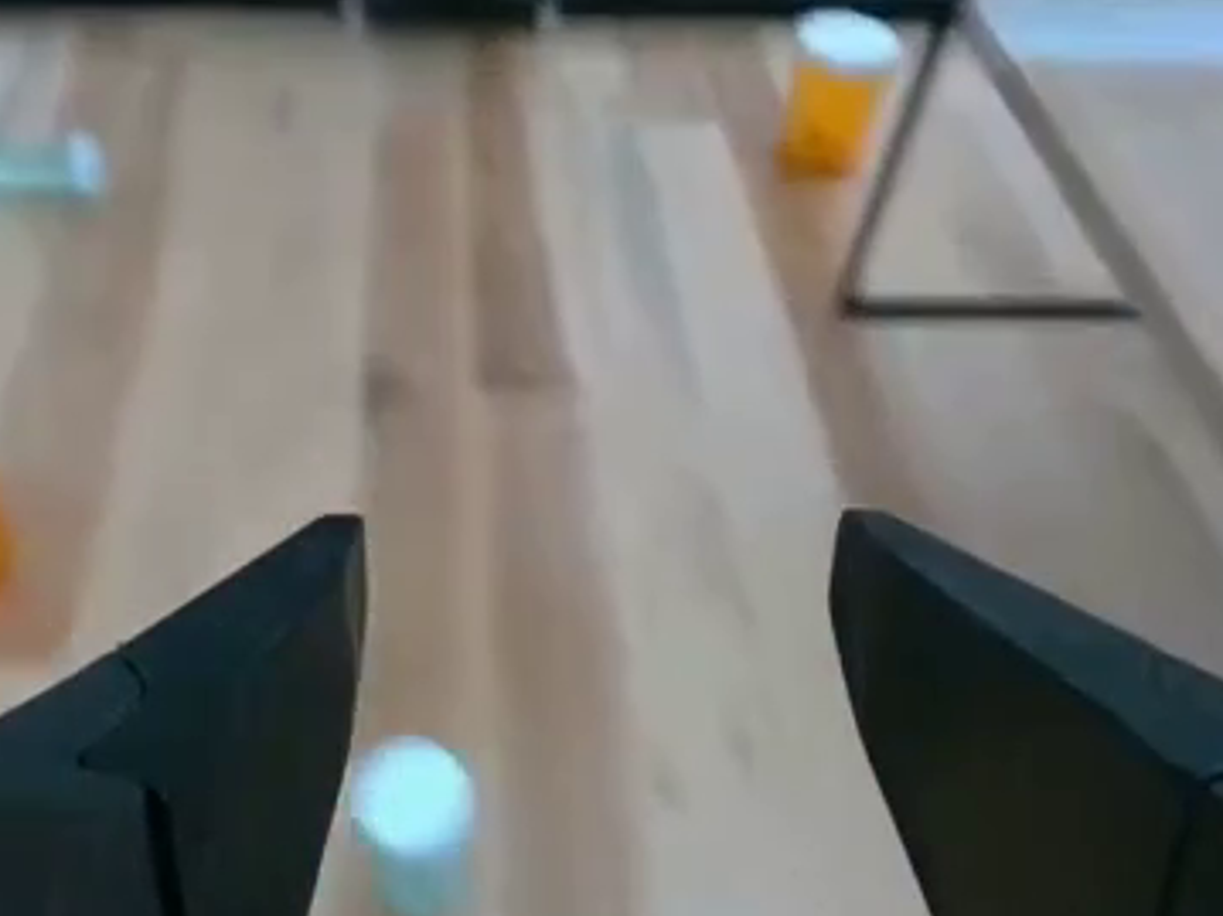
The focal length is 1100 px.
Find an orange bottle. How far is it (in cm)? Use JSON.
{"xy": [836, 86], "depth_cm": 49.7}
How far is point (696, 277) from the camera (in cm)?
47.9
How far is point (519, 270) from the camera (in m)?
0.476
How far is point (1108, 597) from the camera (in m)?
0.373
